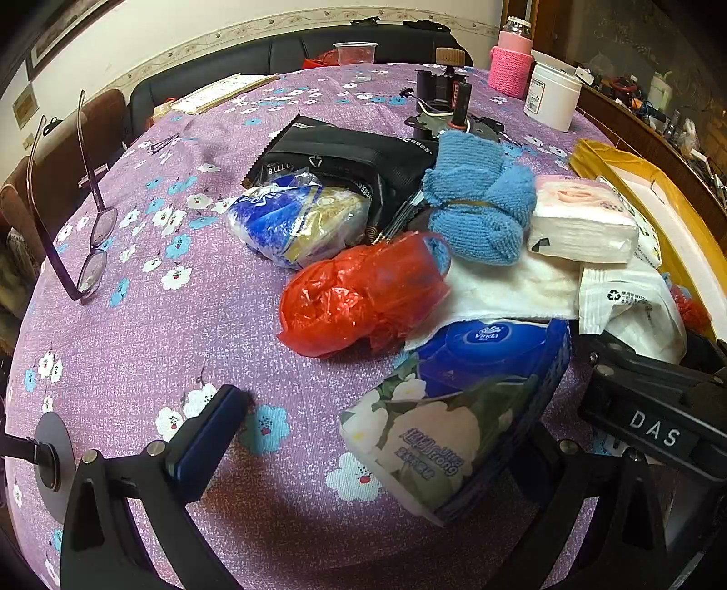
Going from the blue knitted cloth @ [473, 170] to the white cloth @ [539, 287] in camera left/right, up/down and forward/back terms: 4.3cm to the right, 4.6cm down and 2.2cm forward.
To reach the red plastic bag @ [375, 292], the white cloth @ [539, 287] would have to move horizontally in the image, toward the left.
Pushing the blue floral tissue pack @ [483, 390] to the white cloth @ [539, 287] moves it, in depth from the camera, farther
To sit at the horizontal centre of the frame, the blue floral tissue pack should move left.
In this shot, the vertical image direction of the blue knitted cloth @ [473, 170] with respect to the red plastic bag @ [375, 292] is up.
Vertical direction of the blue floral tissue pack from the blue knitted cloth @ [473, 170] in the frame: down
